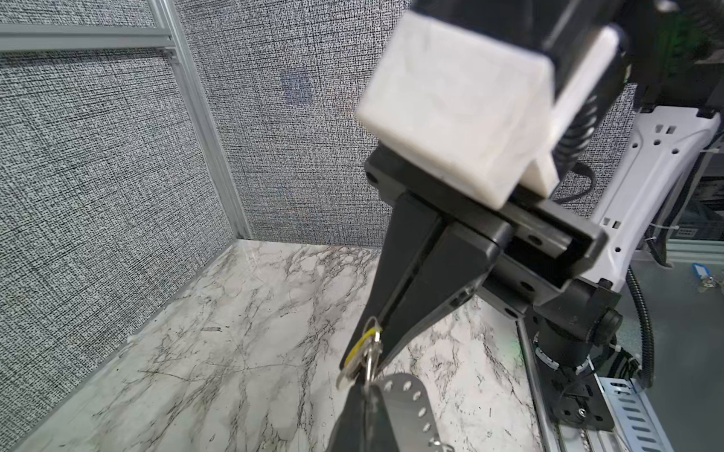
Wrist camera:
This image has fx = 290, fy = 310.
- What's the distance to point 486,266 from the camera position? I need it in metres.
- ~0.108 metres
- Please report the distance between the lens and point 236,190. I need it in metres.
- ~0.831 metres
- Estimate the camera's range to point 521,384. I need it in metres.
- ~0.402 metres
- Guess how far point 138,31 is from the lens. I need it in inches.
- ~22.7 inches
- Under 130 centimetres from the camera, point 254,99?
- yes
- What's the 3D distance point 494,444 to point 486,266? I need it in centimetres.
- ~35.6 centimetres
